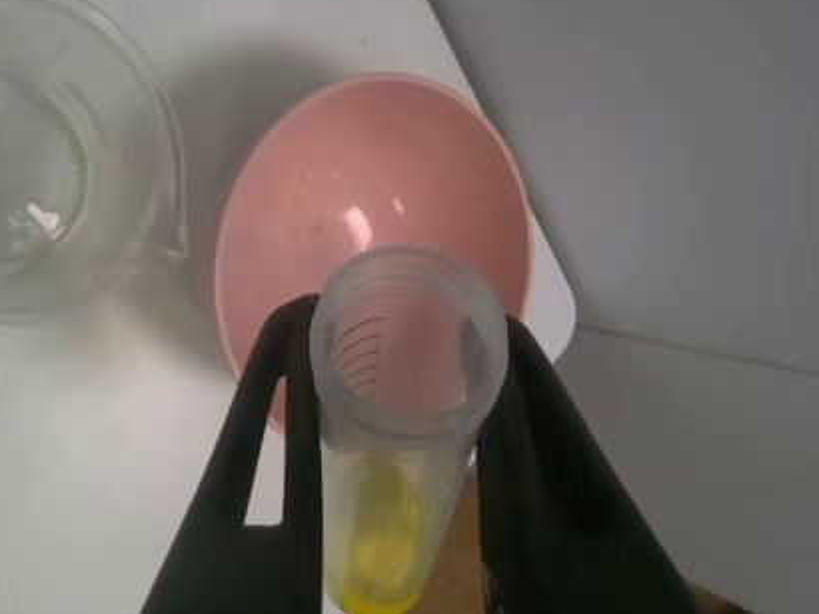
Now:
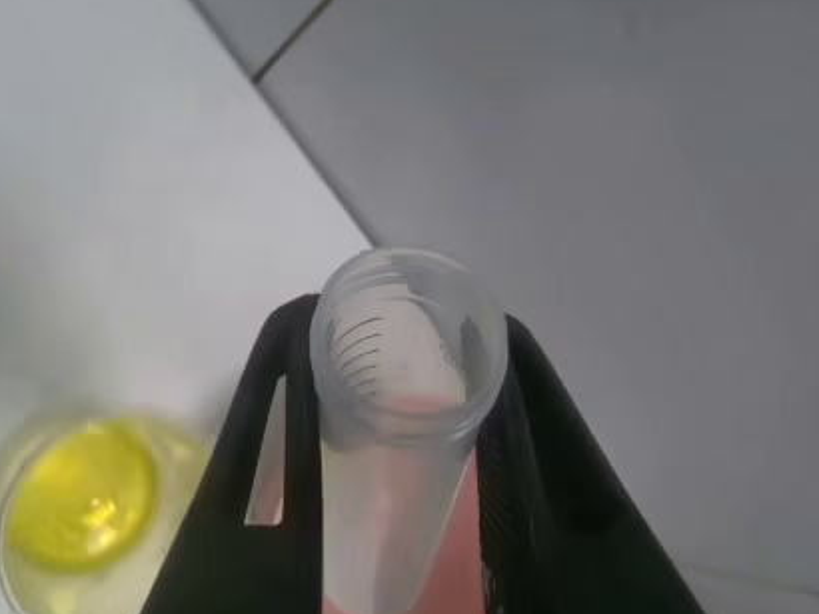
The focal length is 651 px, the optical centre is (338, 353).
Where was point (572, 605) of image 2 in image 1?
on the gripper
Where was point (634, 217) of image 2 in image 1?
out of view
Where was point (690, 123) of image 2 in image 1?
out of view
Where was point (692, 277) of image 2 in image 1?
out of view
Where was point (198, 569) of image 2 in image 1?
on the gripper
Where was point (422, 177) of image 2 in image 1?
out of view
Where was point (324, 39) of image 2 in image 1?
out of view
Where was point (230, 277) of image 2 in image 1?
out of view
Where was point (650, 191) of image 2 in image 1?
out of view
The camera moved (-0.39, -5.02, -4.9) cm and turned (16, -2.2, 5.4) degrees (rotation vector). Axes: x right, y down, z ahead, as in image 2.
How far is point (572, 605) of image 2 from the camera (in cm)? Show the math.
Match in image 1: it moves with the camera, so can't triangulate
Depth ≈ 7.1 cm
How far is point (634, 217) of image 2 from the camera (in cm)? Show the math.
Match in image 1: out of view, so can't triangulate
Depth ≈ 26.5 cm
